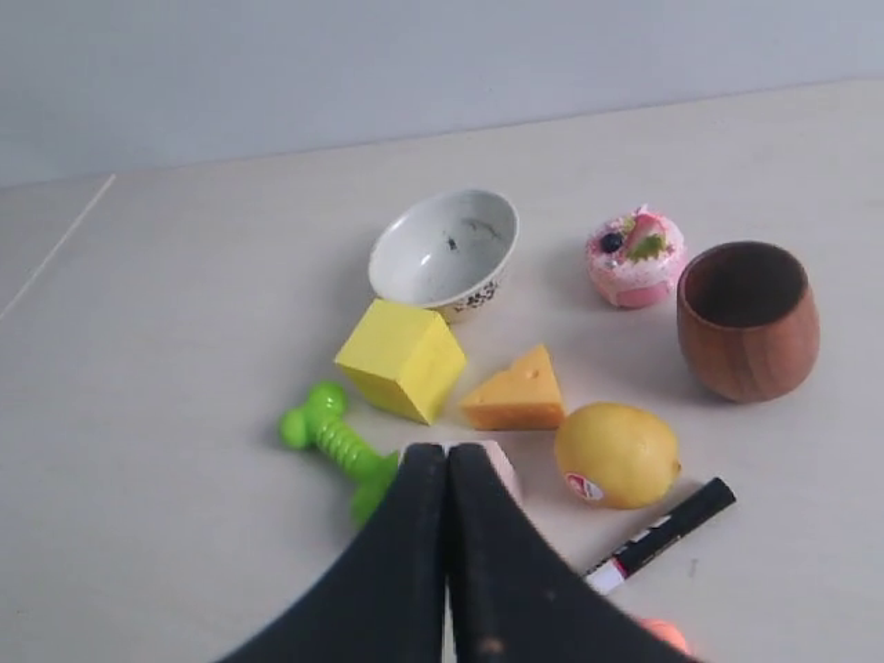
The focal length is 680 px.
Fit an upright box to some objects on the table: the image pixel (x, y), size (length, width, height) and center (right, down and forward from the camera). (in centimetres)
yellow lemon: [611, 455], [6.3, 5.0, 5.8], [10.2, 7.8, 39.4] cm
brown wooden cup: [747, 319], [7.3, 6.8, 8.1], [17.9, 0.1, 40.2] cm
yellow cube: [405, 361], [6.5, 6.1, 6.0], [-2.7, 2.6, 50.1] cm

